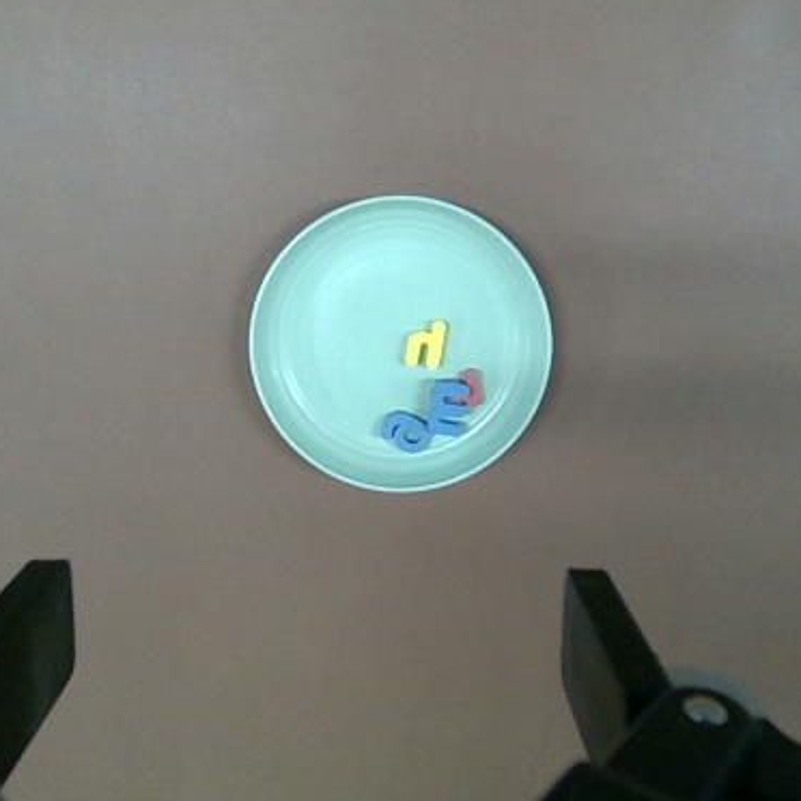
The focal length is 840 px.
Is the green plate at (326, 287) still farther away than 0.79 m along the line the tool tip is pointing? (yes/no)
no

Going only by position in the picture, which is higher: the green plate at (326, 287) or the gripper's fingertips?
the green plate at (326, 287)

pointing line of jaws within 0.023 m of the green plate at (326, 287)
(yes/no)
no

